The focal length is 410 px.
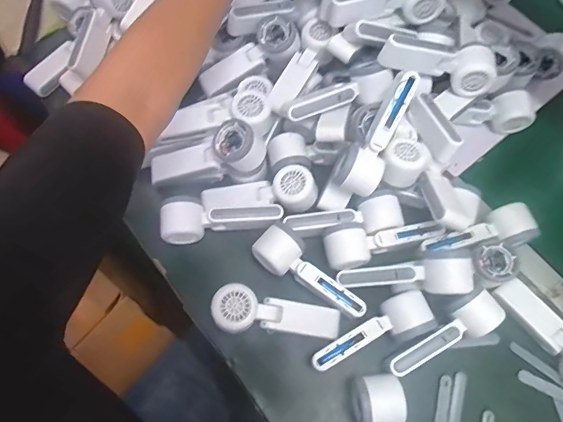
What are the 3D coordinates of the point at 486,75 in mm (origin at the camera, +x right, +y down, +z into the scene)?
(277, -183, 553)

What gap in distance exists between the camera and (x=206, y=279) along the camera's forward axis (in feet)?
1.877

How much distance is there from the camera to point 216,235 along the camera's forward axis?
1.918 ft

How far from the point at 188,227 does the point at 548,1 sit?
3.590ft

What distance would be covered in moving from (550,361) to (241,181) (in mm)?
483

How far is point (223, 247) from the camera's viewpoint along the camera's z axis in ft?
1.904

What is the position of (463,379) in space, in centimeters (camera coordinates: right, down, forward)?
(23.7, 22.0, 53.4)

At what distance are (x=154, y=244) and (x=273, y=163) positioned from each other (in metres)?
0.207

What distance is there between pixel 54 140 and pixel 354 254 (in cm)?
37.6

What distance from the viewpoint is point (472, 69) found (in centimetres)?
56.7

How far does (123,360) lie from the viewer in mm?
745

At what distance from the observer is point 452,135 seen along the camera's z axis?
21.72 inches

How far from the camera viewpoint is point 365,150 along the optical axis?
540mm

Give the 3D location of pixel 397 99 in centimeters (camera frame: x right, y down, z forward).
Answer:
(14.2, -13.7, 50.3)

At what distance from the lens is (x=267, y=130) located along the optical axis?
608mm

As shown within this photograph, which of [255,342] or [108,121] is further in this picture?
[255,342]

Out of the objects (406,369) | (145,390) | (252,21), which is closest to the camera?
(406,369)

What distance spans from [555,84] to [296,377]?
2.042 feet

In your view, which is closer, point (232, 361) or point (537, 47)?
point (232, 361)

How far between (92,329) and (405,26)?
2.359 feet

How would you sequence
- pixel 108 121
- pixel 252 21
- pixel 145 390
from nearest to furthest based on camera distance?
1. pixel 108 121
2. pixel 252 21
3. pixel 145 390

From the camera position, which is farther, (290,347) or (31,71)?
(31,71)

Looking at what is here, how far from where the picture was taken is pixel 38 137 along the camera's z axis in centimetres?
31.8
